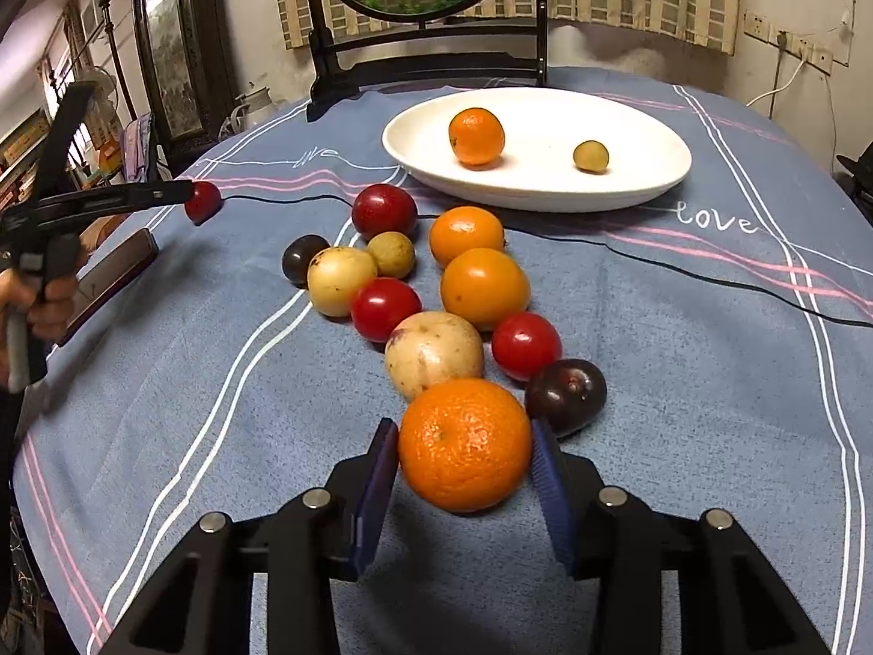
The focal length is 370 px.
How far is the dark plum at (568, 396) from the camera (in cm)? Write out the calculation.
Real size ≈ 2.6 cm
Opposite edges: (545, 366), (589, 424)
Apparent size = √((589 - 545)² + (424 - 366)²) = 73 px
Depth = focal length × real size / apparent size = 370 × 2.6 / 73 = 13.2 cm
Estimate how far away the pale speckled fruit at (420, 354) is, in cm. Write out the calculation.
Real size ≈ 3.8 cm
Opposite edges: (386, 366), (478, 335)
Apparent size = √((478 - 386)² + (366 - 335)²) = 97 px
Depth = focal length × real size / apparent size = 370 × 3.8 / 97 = 14.5 cm
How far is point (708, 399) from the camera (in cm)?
13.5
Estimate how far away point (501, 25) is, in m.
0.371
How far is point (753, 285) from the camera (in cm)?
17.1
